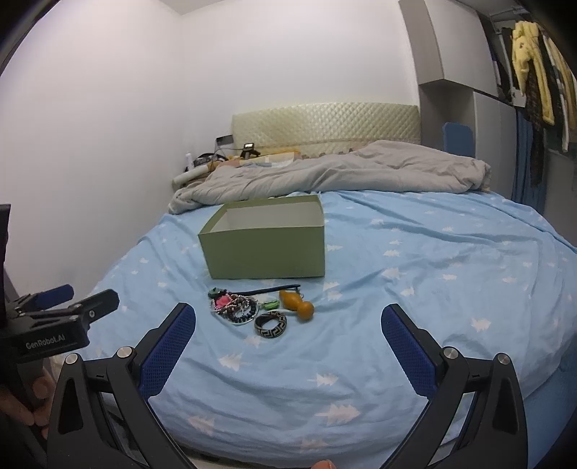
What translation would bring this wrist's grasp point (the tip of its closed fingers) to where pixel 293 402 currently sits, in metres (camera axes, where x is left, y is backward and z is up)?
(-0.007, -0.076, -0.150)

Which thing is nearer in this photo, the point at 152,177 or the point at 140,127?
the point at 140,127

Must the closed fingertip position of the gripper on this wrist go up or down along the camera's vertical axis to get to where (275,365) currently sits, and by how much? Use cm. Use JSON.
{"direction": "down", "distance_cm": 12.3}

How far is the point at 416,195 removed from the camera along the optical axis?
2.451ft

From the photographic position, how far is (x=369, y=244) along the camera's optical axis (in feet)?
1.64

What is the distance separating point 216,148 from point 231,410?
2118 mm

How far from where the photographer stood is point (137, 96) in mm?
1016

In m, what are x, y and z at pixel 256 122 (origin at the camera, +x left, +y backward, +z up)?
(0.263, -1.747, 1.038)

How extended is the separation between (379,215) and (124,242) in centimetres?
132.9

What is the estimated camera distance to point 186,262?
0.52 meters

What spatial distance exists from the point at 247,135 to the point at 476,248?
1.88 m

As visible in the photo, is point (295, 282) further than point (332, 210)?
No

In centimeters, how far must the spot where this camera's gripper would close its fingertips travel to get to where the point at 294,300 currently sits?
21.8

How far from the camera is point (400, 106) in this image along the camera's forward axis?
153.9 cm

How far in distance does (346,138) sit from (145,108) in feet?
5.35

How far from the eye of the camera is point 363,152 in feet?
4.41

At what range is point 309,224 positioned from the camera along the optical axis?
557 mm

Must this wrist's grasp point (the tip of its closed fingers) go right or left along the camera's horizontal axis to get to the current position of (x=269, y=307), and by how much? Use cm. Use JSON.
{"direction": "left", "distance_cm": 2.8}

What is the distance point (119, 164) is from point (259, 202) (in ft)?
3.58

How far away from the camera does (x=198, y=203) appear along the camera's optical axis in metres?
0.92

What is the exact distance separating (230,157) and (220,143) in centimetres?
25.2

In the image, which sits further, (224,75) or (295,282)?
(224,75)

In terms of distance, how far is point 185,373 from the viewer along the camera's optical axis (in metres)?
0.24

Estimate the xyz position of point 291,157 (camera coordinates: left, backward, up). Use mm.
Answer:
(-38, -1551, 609)

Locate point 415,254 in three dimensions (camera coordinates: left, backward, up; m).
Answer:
(-0.287, -0.435, -0.030)

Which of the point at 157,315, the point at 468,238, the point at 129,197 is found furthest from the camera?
the point at 129,197

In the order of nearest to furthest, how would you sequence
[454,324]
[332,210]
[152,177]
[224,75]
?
[454,324], [332,210], [152,177], [224,75]
